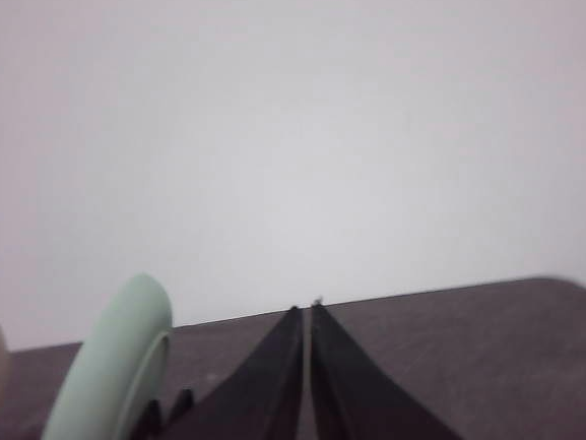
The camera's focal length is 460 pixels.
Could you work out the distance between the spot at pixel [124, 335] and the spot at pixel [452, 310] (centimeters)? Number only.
51.1
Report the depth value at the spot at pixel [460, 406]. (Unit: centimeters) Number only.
44.2
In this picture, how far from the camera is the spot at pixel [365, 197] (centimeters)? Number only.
73.2
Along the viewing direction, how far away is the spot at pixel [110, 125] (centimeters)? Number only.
70.4
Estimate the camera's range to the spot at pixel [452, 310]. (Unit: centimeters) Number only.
66.8
